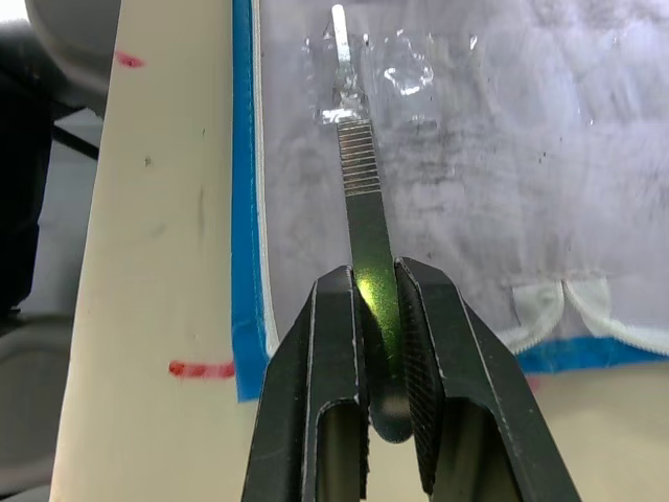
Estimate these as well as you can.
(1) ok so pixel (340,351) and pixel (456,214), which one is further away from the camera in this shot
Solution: pixel (456,214)
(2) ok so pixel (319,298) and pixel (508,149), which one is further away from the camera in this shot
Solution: pixel (508,149)
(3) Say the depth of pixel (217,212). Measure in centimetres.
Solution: 13.2
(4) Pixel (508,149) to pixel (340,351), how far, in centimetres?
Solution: 10.3
